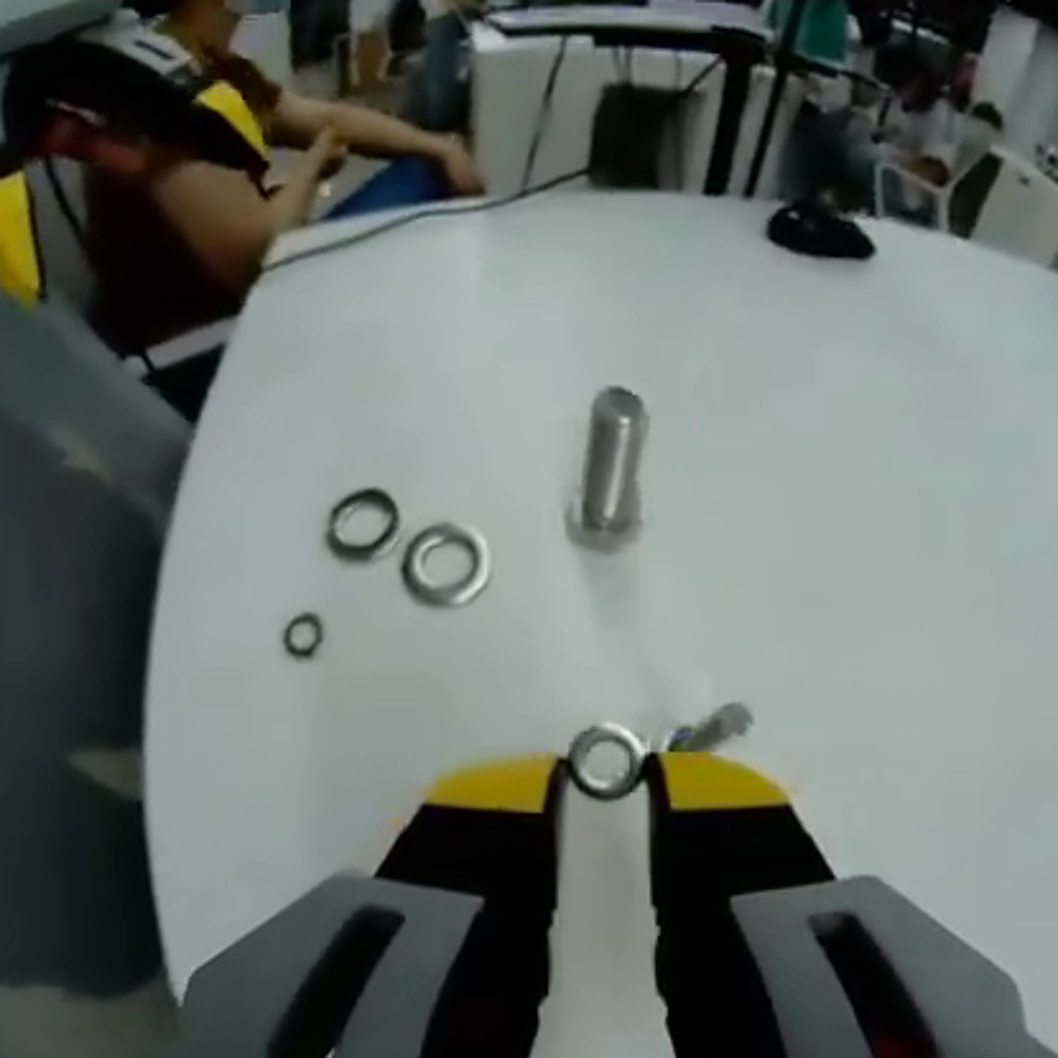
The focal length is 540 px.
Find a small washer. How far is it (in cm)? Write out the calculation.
Position in the image: (447, 534)
Edge pixels: (404, 564), (488, 564)
Apparent size = 488 - 404 = 84 px
True size ≈ 3.4 cm
Depth = focal length * true size / apparent size = 540 * 3.4 / 84 = 21.9 cm
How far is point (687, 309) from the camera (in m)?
0.325
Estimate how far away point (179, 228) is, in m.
0.393
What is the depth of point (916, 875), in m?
0.145
